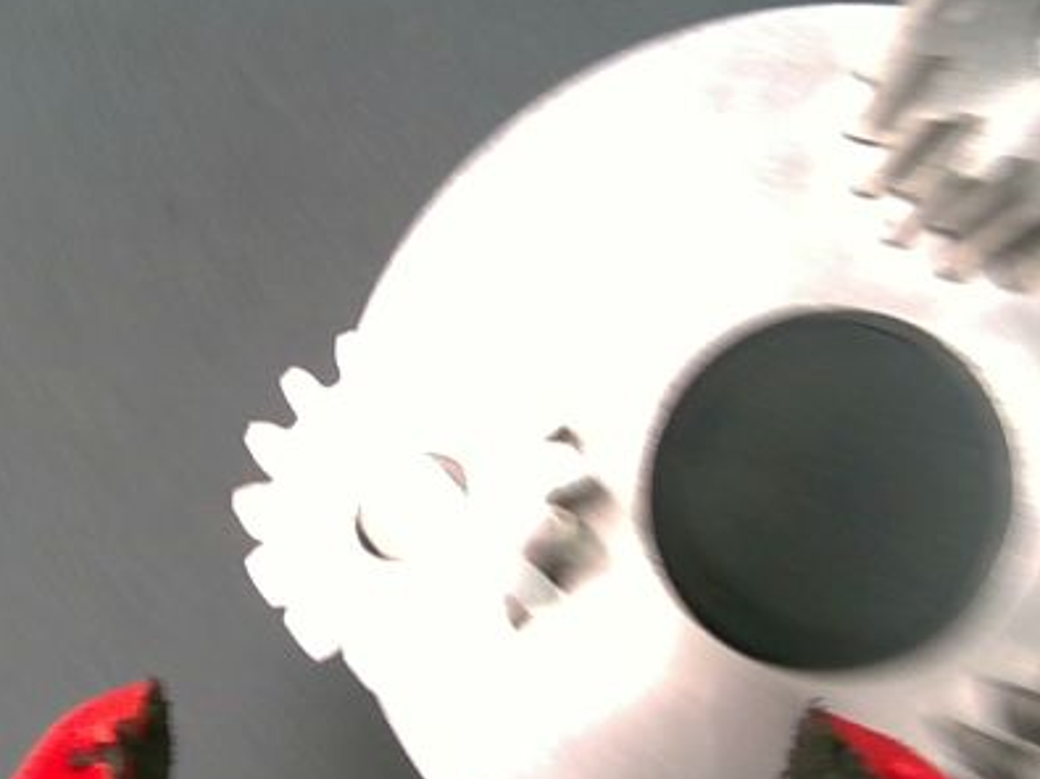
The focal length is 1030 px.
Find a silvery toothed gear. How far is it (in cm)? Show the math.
Location: (651, 411)
Edge pixels: (494, 137), (986, 693)
Apparent size = √((986 - 494)² + (693 - 137)²) = 742 px
True size ≈ 10.0 cm
Depth = focal length × true size / apparent size = 1030 × 10.0 / 742 = 13.9 cm
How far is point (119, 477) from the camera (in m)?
0.159
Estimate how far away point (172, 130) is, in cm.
16.0
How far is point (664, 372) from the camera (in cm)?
14.0
